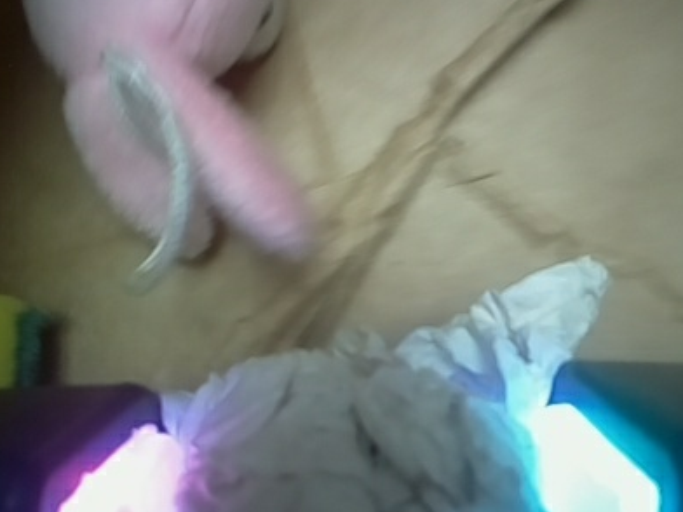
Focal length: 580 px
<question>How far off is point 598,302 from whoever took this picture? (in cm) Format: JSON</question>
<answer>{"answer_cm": 9.9}</answer>
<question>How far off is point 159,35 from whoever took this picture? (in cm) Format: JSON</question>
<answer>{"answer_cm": 6.6}</answer>
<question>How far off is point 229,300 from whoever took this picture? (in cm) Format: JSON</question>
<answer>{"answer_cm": 10.0}</answer>
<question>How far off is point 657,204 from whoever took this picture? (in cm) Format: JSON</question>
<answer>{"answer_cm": 9.9}</answer>
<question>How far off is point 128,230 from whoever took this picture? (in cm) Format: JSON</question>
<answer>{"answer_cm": 10.1}</answer>
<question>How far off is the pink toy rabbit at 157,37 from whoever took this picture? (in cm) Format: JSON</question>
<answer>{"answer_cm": 6.6}</answer>
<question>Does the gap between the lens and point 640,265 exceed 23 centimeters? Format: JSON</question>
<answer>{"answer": false}</answer>
